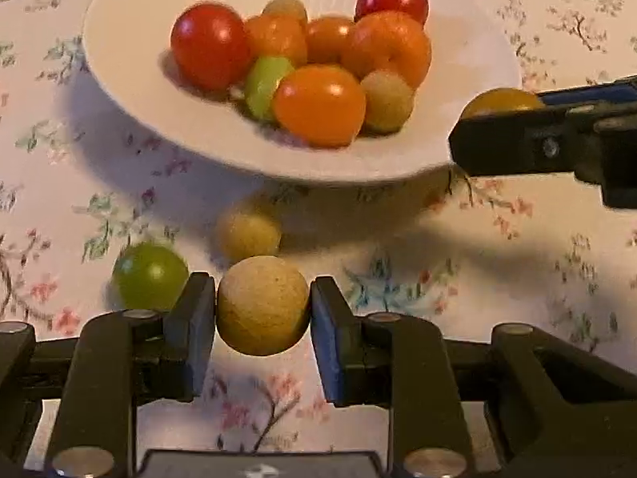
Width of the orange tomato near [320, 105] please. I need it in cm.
3.7 cm
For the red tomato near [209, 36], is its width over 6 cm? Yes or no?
no
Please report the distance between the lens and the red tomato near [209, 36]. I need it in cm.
25.3 cm
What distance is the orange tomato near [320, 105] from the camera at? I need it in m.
0.231 m
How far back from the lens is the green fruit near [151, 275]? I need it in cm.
19.6 cm
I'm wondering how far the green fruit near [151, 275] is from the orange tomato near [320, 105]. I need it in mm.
92 mm
